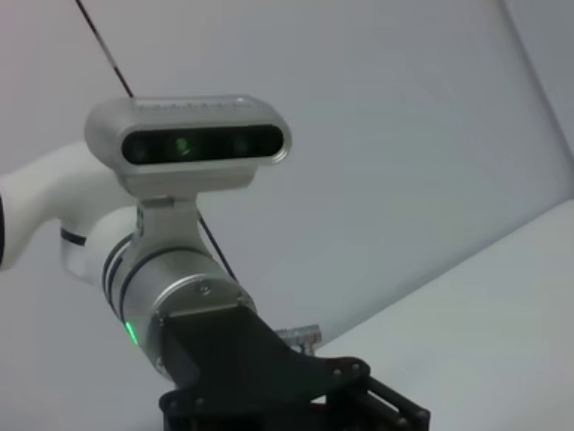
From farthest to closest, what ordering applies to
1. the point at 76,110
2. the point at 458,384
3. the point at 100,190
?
the point at 76,110, the point at 458,384, the point at 100,190

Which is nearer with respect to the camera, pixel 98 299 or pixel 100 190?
pixel 100 190

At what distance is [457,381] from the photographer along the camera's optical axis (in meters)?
0.65

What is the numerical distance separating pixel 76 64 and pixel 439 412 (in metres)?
0.43

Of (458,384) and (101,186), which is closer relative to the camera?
(101,186)

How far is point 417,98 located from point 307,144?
120 millimetres

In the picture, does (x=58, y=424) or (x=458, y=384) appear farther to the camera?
(x=58, y=424)

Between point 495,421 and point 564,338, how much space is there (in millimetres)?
100

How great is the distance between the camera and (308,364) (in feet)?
1.23

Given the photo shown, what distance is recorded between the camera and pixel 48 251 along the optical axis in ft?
2.63

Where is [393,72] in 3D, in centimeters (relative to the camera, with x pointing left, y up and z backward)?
(-10.2, 13.8, -87.1)

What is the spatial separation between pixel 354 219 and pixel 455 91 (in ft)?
0.53

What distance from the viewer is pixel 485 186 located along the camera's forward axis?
90.8cm

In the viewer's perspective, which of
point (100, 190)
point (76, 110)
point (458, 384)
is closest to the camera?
point (100, 190)

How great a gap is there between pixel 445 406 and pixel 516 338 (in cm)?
8.9

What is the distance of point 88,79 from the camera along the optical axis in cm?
80.3

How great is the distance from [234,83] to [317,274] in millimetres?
197

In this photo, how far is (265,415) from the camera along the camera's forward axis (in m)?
0.35

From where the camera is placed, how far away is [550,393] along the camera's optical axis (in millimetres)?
567

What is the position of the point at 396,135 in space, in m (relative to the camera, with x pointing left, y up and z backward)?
(-0.107, 0.078, -0.878)

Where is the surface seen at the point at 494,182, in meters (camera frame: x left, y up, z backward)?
(-0.211, 0.035, -0.910)

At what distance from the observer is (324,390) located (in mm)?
362

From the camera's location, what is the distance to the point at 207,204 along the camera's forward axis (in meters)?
0.84
